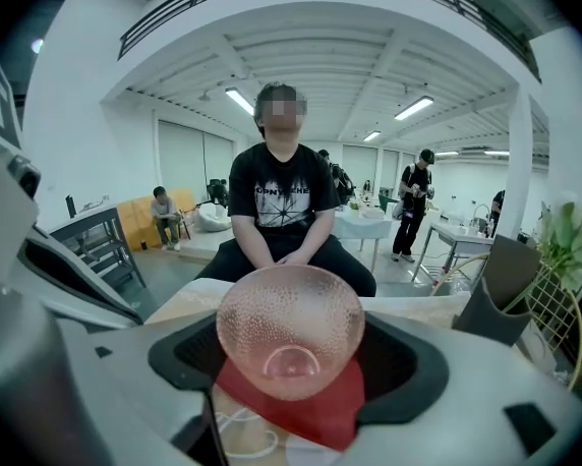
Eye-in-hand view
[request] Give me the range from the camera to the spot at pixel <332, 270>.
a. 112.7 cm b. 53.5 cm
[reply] b
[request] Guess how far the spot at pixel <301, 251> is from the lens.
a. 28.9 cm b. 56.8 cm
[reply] b
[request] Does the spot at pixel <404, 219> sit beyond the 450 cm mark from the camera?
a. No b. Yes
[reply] a
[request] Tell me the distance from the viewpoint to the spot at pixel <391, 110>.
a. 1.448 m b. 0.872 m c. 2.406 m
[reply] c
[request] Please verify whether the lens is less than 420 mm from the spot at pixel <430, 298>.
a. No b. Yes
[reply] b
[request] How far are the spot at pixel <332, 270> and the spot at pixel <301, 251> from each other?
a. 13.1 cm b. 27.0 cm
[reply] a
